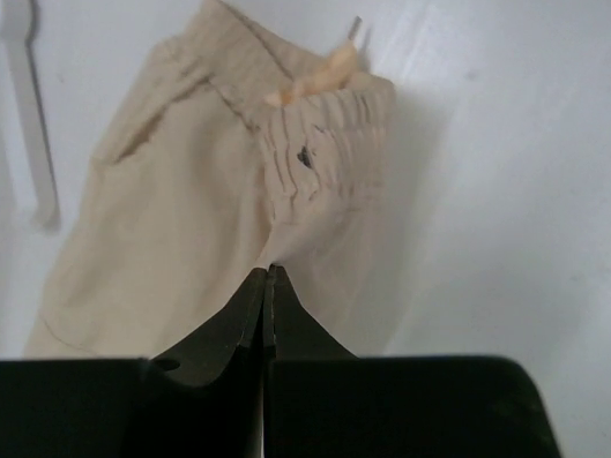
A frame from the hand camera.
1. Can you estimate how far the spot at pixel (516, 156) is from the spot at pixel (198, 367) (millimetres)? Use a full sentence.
Measured in 3D, the distance from the spot at pixel (198, 367) to the spot at pixel (516, 156) is 249 mm.
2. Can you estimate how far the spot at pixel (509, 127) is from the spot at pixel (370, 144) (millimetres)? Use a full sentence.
Measured in 3D, the distance from the spot at pixel (370, 144) to the spot at pixel (509, 127) is 86 mm.
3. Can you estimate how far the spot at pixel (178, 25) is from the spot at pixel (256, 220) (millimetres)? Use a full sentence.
Measured in 3D, the distance from the spot at pixel (256, 220) to the spot at pixel (178, 25) is 154 mm.
